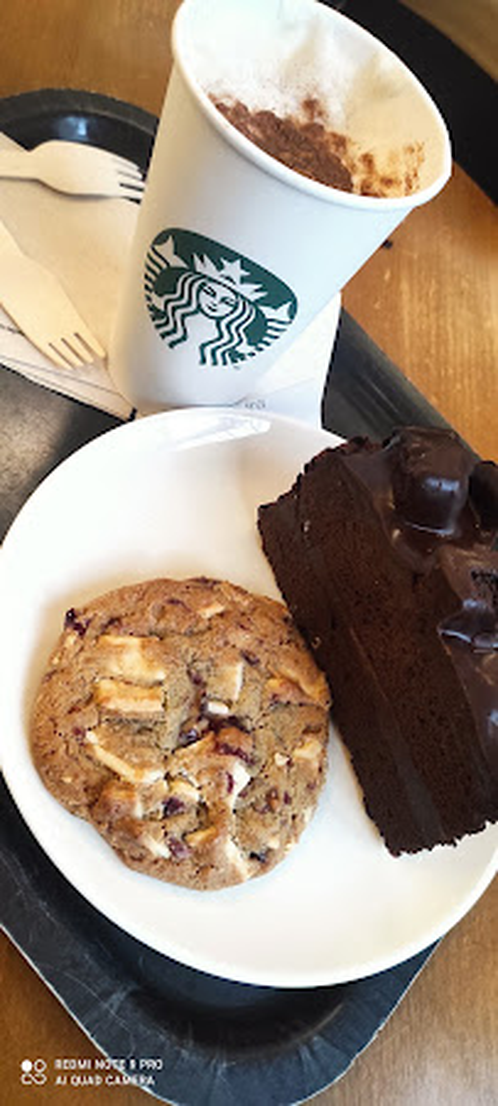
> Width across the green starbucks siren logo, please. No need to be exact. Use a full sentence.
Edge to edge, the green starbucks siren logo spans 5 cm.
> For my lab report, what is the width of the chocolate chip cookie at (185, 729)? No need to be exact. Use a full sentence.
The real width of the chocolate chip cookie at (185, 729) is roughly 9 cm.
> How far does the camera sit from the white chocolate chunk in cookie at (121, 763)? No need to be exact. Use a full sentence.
Measured from the camera, the white chocolate chunk in cookie at (121, 763) is 44 cm away.
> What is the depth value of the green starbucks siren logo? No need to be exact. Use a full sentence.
The camera sees the green starbucks siren logo at a depth of 45 cm.
